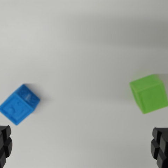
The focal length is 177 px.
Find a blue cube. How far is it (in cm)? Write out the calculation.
Location: (18, 104)
Edges: (7, 117), (32, 92)
Apparent size = √((32 - 7)² + (117 - 92)²) = 35 px
Actual size ≈ 7.4 cm
Depth = focal length · actual size / apparent size = 177 · 7.4 / 35 = 37.4 cm
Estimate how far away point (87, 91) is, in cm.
40.5
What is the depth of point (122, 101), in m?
0.41
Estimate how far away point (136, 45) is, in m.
0.37
